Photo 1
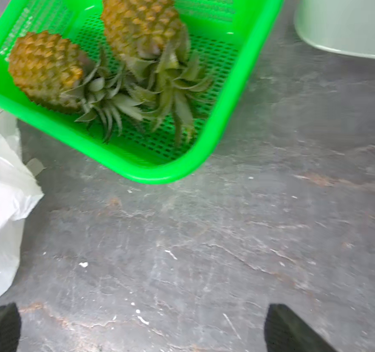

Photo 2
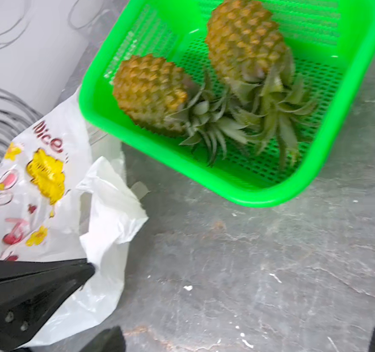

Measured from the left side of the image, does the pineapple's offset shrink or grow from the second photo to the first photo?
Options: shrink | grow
shrink
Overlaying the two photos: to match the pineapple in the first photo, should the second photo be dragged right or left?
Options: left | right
left
